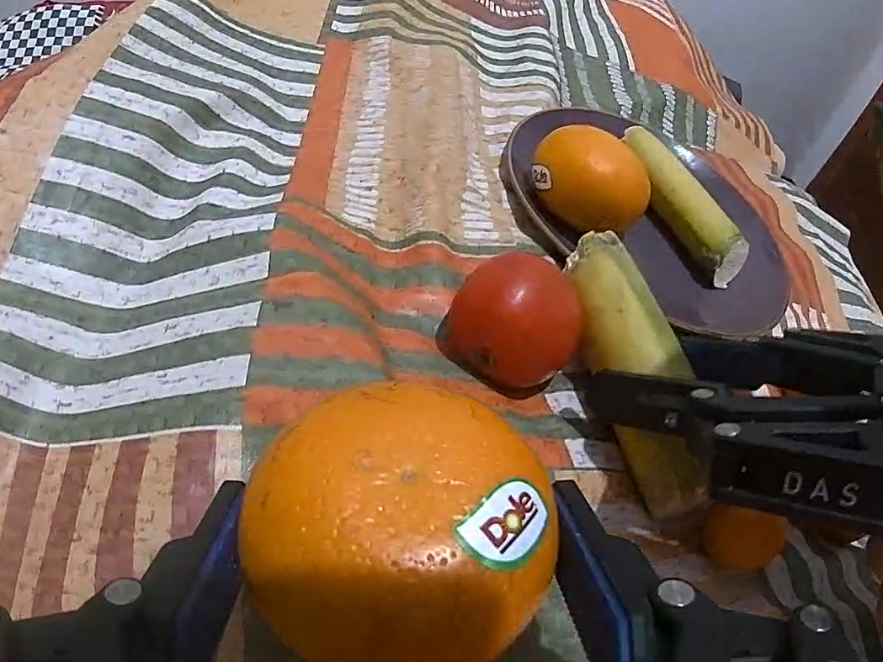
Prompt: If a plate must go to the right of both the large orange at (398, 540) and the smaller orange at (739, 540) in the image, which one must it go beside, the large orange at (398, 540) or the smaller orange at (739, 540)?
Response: The smaller orange

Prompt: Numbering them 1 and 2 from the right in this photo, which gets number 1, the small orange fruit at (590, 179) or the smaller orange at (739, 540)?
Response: The smaller orange

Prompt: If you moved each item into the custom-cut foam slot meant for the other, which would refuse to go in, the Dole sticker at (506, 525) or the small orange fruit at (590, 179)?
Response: The small orange fruit

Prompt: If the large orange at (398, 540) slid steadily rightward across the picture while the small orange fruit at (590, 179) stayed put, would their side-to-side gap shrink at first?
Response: Yes

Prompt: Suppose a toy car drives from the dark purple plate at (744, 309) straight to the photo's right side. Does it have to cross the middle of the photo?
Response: No

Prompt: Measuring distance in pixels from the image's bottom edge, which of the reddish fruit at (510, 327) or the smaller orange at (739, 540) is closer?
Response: The smaller orange

